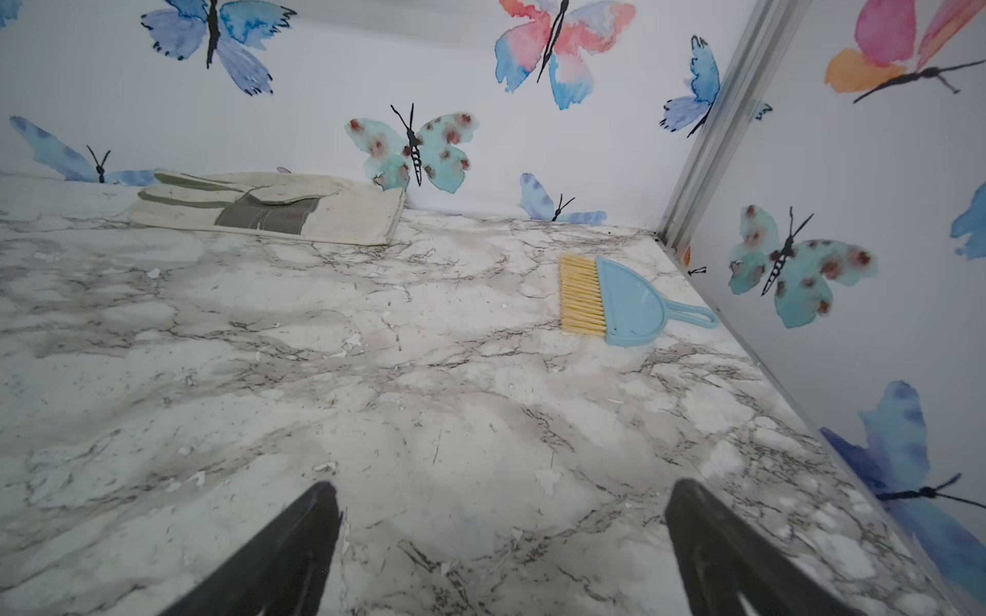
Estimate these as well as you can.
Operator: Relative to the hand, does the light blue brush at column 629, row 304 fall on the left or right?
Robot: Pretty sure it's right.
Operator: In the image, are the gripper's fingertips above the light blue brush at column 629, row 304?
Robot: No.
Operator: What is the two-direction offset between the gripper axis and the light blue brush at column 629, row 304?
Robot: You'd move 0.130m right and 0.063m down.
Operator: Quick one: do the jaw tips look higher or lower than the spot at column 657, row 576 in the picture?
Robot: In the picture, the jaw tips appear higher than the spot at column 657, row 576.
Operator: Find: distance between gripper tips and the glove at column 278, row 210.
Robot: Estimated at 0.404m.
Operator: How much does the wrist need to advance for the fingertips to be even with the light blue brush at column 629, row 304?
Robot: 0.247m ahead.
